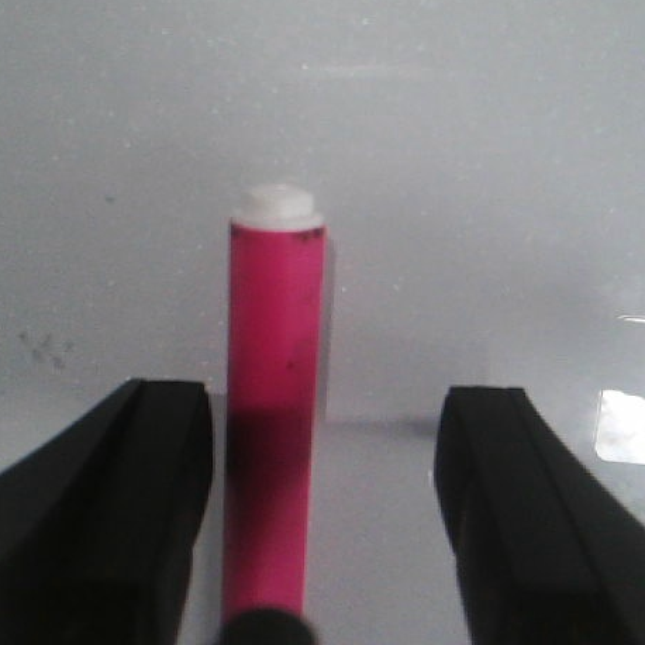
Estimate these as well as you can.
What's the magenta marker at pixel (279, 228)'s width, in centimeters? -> About 1.5 centimeters
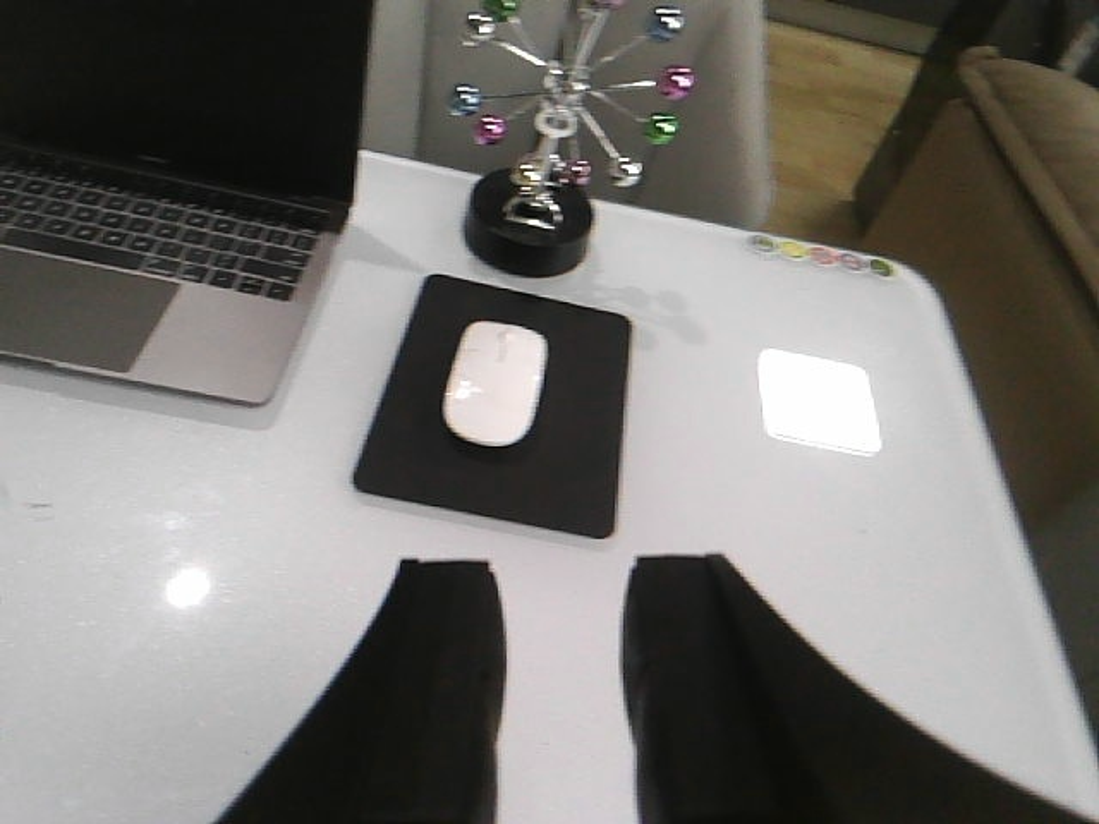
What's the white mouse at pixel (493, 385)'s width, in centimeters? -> About 5.9 centimeters
